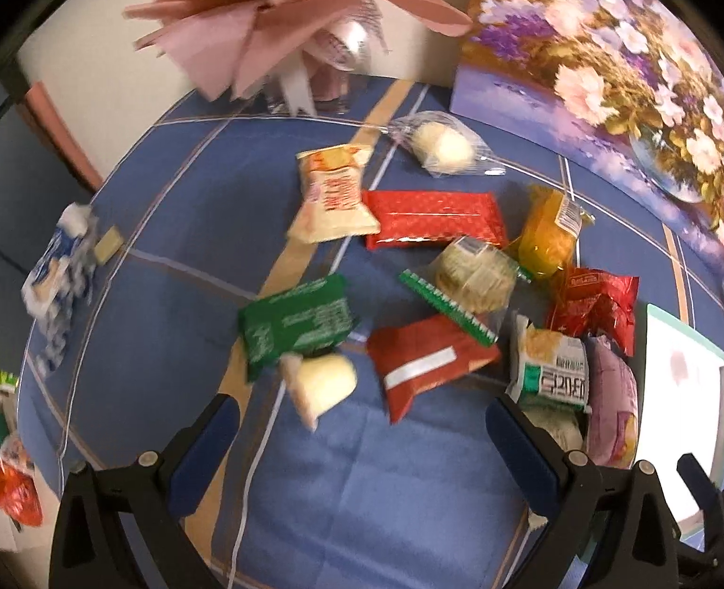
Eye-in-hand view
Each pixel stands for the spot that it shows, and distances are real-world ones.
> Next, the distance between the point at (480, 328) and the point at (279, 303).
0.123 metres.
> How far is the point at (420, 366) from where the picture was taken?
0.161 metres.
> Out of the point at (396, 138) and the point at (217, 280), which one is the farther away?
The point at (396, 138).
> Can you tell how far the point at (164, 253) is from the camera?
0.233 metres.
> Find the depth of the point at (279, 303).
0.181 metres.
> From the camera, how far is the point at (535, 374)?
0.150 metres.
